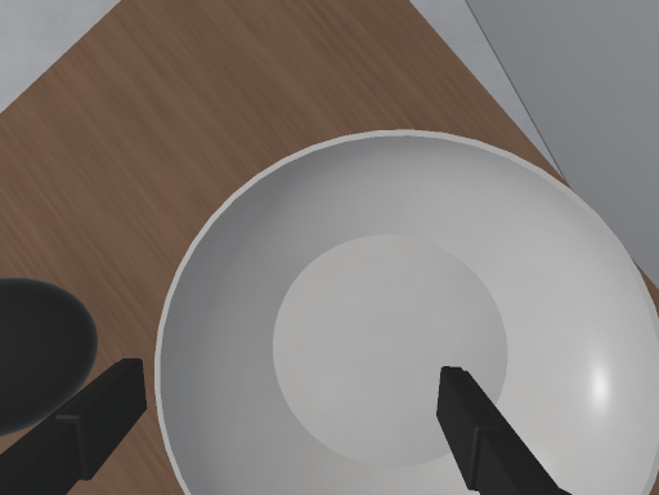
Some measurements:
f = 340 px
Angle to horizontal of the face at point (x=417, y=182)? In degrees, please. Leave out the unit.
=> 44
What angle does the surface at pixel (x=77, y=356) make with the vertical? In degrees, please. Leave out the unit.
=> 2
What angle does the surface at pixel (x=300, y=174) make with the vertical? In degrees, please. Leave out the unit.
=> 26
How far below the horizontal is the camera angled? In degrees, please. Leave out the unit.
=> 84
